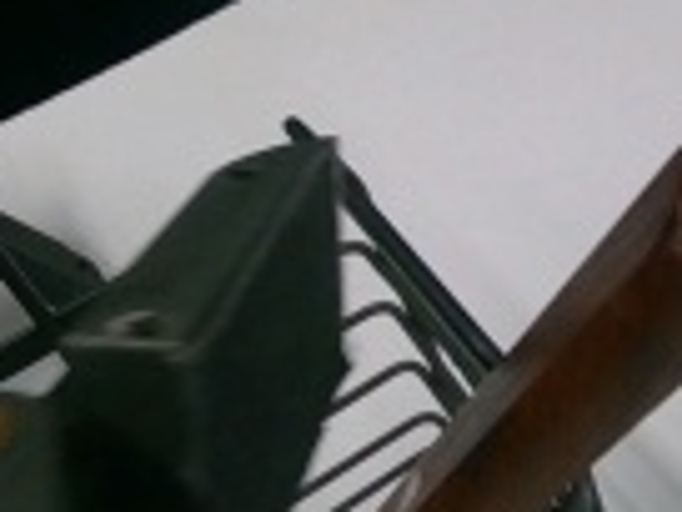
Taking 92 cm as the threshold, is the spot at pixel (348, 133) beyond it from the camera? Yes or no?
no
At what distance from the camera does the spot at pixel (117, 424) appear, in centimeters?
7.5 cm
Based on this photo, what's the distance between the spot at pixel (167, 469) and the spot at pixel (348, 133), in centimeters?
32.6 cm
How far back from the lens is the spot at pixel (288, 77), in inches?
16.9 in
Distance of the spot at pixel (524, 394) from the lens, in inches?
4.1 in
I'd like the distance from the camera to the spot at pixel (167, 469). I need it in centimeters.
7.6 cm
